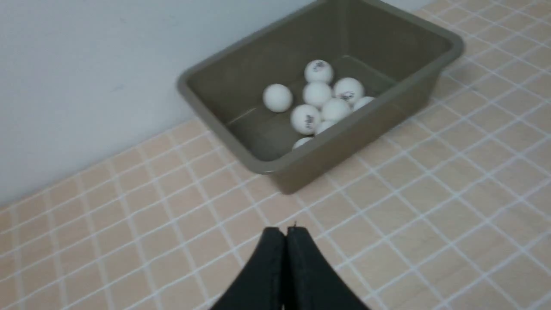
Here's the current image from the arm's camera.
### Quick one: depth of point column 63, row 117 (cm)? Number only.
50.9

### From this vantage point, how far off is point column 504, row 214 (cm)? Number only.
39.6

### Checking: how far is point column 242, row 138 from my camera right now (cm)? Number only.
53.9

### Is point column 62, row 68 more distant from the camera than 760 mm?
no

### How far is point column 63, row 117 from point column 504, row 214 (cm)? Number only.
53.3

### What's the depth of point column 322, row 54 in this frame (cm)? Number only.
58.7

